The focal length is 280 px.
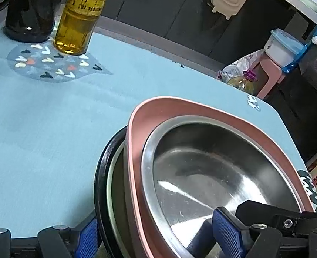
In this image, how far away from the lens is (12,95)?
28.0 centimetres

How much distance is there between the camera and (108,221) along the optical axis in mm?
123

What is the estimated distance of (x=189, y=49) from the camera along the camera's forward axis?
182.2 centimetres

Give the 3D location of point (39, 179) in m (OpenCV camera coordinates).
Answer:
(-0.104, 0.043, 0.225)

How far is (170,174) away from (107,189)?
55 mm

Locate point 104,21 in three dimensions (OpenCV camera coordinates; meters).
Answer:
(-0.340, -0.684, 1.659)

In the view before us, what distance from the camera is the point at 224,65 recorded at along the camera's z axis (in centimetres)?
191.1

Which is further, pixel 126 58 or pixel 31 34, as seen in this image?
pixel 126 58

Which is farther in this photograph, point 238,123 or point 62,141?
point 62,141

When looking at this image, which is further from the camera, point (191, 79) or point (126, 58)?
point (191, 79)

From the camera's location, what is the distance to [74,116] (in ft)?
0.990

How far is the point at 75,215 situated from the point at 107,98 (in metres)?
0.174

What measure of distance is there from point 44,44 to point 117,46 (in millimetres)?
134

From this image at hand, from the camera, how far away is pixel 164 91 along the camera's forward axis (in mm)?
427

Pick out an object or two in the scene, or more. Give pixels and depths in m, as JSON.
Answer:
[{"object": "blue tablecloth", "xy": [16, 139], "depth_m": 0.244}]

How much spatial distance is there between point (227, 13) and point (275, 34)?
0.385 meters

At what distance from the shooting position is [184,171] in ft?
0.612

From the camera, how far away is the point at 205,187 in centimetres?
18.9
